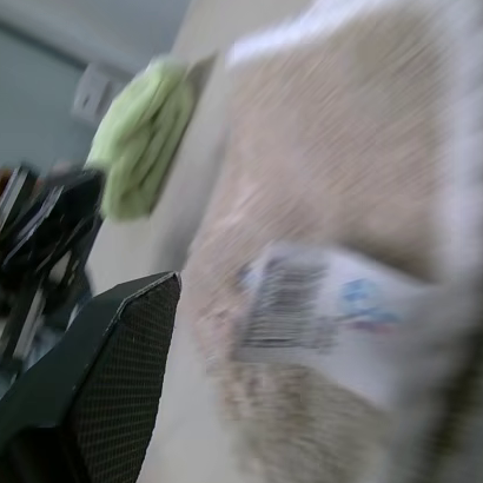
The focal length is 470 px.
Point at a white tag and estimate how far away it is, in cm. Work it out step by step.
Location: (336, 312)
Opposite edges: (313, 366), (350, 252)
Span in pixels = √((350 − 313)² + (366 − 252)²) = 120 px
Actual span ≈ 2.5 cm
Depth = focal length × actual span ÷ span in pixels = 470 × 2.5 ÷ 120 = 9.8 cm
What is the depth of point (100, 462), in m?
0.06
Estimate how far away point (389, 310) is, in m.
0.08
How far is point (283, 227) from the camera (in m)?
0.12
